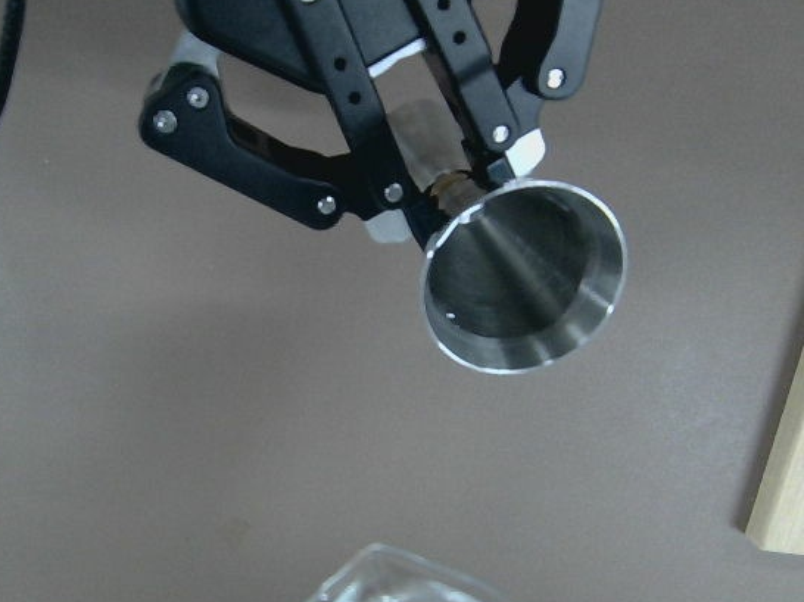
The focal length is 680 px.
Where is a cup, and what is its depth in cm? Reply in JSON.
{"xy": [523, 278], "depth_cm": 17.9}
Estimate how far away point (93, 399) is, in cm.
38.0
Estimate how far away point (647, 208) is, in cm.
35.0
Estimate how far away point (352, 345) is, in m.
0.37
